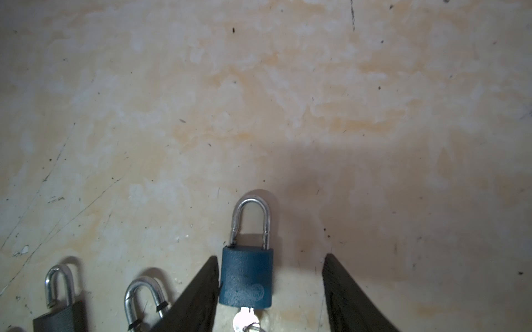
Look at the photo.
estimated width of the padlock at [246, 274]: 3.5 centimetres
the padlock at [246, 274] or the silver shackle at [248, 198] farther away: The silver shackle
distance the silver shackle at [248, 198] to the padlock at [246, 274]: 5.0 centimetres
